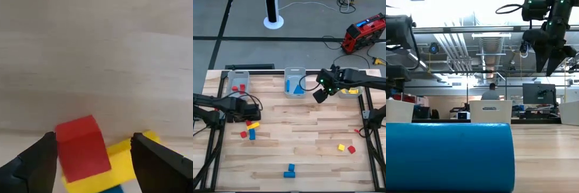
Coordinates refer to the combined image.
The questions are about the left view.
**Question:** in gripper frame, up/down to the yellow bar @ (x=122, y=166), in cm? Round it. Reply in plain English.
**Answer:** I'd say 3 cm down.

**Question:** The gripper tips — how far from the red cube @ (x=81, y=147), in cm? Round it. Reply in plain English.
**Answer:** Estimated at 1 cm.

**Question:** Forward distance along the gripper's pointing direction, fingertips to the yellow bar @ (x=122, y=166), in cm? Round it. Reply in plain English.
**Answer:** 2 cm or so.

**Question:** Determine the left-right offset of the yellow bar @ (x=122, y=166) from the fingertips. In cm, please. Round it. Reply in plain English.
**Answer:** About 2 cm to the right.

